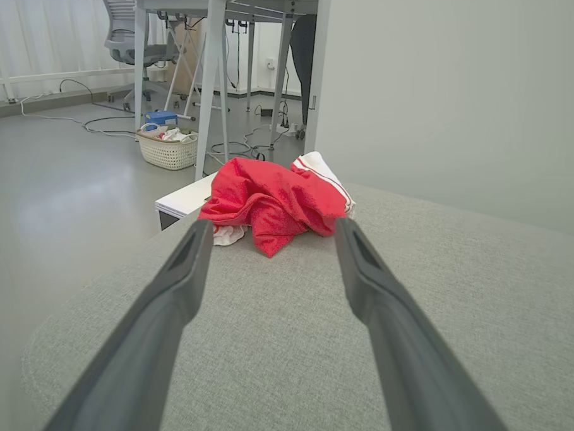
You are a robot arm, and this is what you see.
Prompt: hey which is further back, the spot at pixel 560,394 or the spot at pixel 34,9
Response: The spot at pixel 34,9.

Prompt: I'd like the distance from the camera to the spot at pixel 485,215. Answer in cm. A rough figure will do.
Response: ~48 centimeters.

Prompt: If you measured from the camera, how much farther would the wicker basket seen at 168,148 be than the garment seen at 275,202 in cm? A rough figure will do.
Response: ~103 centimeters.

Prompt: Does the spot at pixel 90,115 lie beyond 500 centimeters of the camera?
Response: No.

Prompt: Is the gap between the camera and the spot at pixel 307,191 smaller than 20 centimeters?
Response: No.

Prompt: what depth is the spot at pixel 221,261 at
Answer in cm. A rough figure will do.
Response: ~34 centimeters.

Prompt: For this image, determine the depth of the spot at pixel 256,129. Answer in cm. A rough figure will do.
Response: ~220 centimeters.

